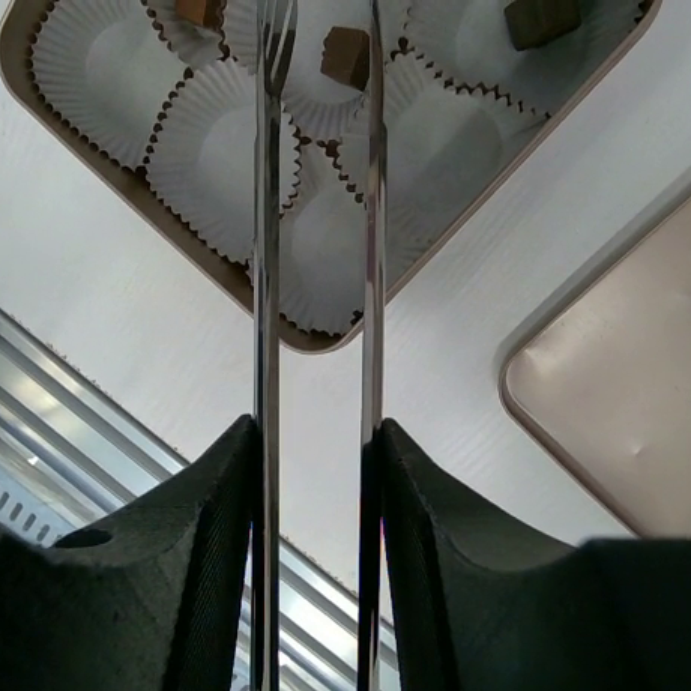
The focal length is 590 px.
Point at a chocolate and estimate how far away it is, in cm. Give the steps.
Pixel: (534, 30)
Edges: (506, 25), (580, 25)
Apparent size = 580 - 506 = 74 px
Actual size ~ 2.6 cm
Depth = focal length * actual size / apparent size = 590 * 2.6 / 74 = 20.7 cm
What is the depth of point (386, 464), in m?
0.129
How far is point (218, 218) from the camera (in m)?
0.259
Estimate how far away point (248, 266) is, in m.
0.260
